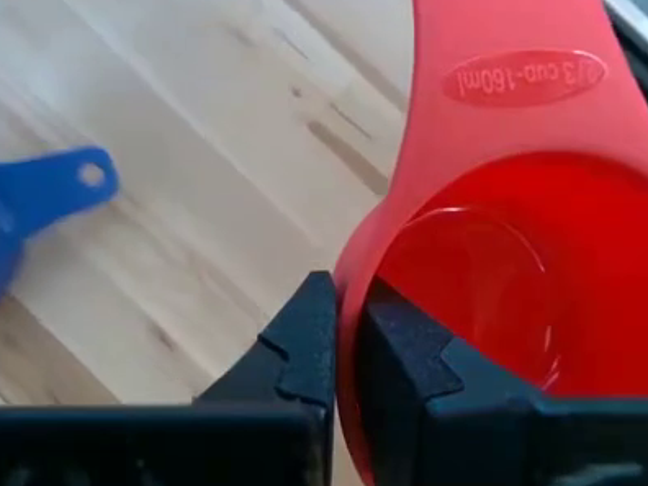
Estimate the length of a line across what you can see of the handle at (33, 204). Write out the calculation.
Actual span ≈ 3.4 cm
Edges: (29, 160), (37, 232)
Span in pixels = √((37 − 29)² + (232 − 160)²) = 72 px
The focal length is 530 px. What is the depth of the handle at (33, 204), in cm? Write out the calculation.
Depth = focal length × actual span / span in pixels = 530 × 3.4 / 72 = 25.0 cm
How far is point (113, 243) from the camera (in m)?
0.29
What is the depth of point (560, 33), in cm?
9.2
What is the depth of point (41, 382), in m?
0.29
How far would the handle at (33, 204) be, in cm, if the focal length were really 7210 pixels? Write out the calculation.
Depth = focal length × actual span / span in pixels = 7210 × 3.4 / 72 = 340.5 cm
